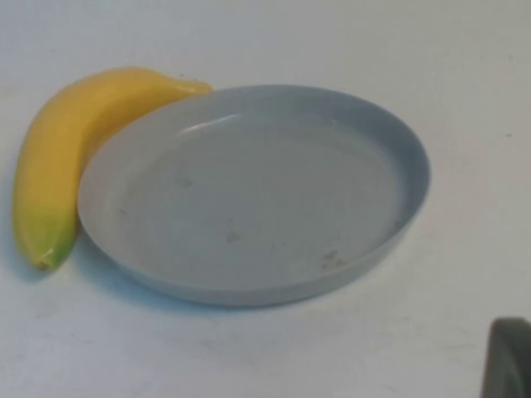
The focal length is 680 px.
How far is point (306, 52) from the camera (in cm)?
50.7
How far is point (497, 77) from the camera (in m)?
0.465
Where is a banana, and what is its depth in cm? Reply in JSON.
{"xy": [106, 100], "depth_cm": 40.7}
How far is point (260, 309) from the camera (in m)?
0.308
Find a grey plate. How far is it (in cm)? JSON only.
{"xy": [250, 195], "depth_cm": 37.1}
